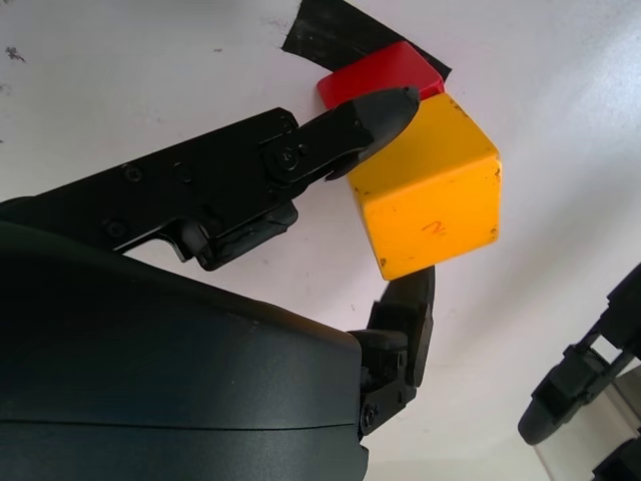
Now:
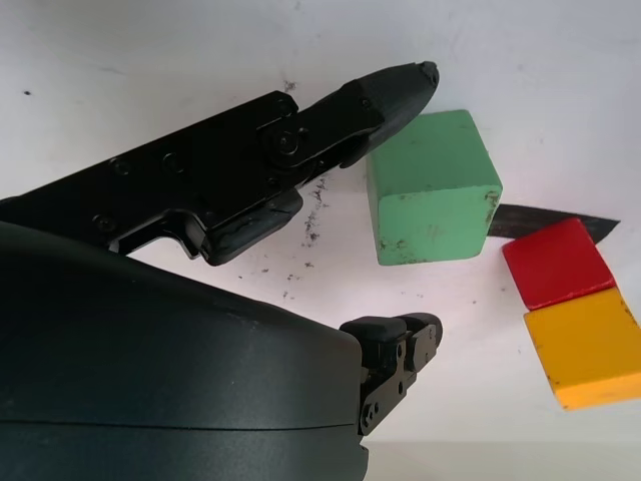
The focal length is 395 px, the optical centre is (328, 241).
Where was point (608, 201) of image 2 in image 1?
[447, 30]
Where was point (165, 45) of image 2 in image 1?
out of view
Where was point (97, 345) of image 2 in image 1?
on the gripper
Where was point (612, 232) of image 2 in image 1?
[451, 92]
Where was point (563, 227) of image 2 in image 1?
[397, 49]
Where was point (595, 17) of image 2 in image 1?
out of view
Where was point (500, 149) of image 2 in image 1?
out of view
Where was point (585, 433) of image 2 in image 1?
[424, 429]
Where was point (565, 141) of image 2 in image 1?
out of view
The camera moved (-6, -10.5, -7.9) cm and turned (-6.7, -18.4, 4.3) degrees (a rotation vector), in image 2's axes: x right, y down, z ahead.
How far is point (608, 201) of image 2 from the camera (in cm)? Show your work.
In image 1: (447, 30)
Lens distortion: small
Corrected for the turn = (447, 30) rotated by (6.7, 18.4, -4.3) degrees = (601, -95)
Shift in y = -95 - 201 = -296 px
Pixels from centre = -95 - 241 = -336 px
Depth = (focal length * move down - pixels from centre * move ahead) / shift = (395 * (-10.5) - (-336) * (-7.9)) / (-296) = (-4147.5 - 2654.4) / (-296) = -6801.9 / (-296) = 23.0 cm
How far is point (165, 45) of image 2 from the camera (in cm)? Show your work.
In image 1: out of view, so can't triangulate
Depth by eye ~ 15.1 cm
